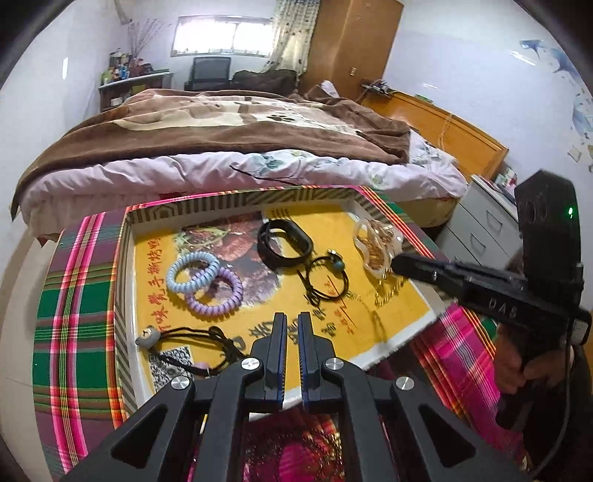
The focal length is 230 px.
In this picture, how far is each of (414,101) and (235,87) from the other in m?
1.695

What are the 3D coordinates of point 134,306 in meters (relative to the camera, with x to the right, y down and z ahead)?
(-0.148, 0.044, 0.171)

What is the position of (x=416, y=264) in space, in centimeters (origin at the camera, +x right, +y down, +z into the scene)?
(9.4, 0.4, 15.8)

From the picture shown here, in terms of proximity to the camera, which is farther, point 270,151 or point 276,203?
point 270,151

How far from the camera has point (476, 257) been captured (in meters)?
0.817

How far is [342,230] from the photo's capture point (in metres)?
0.311

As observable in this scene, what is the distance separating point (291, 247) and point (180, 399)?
218mm

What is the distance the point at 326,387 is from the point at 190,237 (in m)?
0.228

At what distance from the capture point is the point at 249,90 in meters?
1.755

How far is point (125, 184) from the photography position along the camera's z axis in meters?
0.417

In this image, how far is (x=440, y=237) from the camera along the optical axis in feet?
3.276

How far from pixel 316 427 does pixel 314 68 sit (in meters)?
2.679

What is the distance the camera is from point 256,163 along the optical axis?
542 millimetres

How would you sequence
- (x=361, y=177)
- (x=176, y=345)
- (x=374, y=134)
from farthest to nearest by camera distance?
(x=374, y=134) > (x=361, y=177) > (x=176, y=345)

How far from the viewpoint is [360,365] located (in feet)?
0.593

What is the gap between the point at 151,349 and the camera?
148mm

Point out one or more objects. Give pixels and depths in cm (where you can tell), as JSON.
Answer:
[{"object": "purple spiral hair tie", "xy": [219, 296]}, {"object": "blue spiral hair tie", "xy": [193, 270]}, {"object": "black band", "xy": [284, 243]}, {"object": "bed", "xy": [222, 141], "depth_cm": 59.1}, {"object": "shallow tray", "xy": [126, 281], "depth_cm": 17.1}, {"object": "black cord tie", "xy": [193, 335]}]

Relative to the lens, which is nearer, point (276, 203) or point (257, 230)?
point (257, 230)
